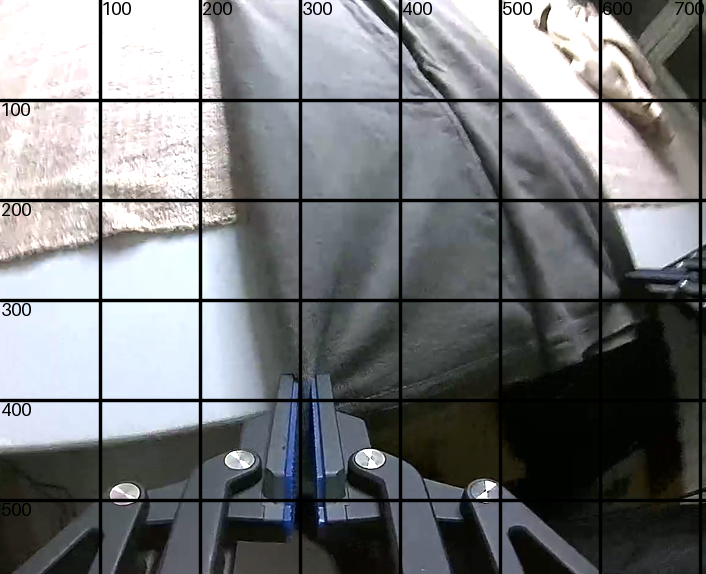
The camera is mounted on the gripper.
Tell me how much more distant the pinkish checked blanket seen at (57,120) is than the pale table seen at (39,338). 3.6 cm
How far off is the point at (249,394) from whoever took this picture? 11.6 cm
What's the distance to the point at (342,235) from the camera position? 14.0 cm
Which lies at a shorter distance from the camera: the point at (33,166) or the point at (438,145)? the point at (33,166)
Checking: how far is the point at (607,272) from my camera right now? 18.4 cm
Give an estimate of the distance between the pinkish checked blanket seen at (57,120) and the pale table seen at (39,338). 11.8 cm
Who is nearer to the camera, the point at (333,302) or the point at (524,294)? the point at (333,302)
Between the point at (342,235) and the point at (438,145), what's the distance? 8.2 cm
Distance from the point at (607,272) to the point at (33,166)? 30.9 cm
